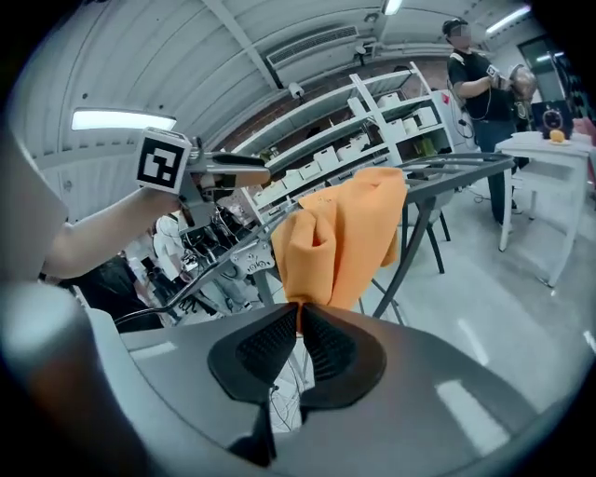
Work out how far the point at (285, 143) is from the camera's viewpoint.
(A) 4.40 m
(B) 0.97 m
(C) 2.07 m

(C) 2.07 m

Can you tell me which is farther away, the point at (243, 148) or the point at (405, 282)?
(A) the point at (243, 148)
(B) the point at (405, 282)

(A) the point at (243, 148)

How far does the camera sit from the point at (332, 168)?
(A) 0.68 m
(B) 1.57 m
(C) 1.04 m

(B) 1.57 m

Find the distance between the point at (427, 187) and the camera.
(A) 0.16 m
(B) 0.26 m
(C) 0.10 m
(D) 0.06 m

(A) 0.16 m

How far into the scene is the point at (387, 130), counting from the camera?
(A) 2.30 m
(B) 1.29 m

(B) 1.29 m

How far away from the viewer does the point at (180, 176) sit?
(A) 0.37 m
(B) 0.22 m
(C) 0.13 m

(C) 0.13 m

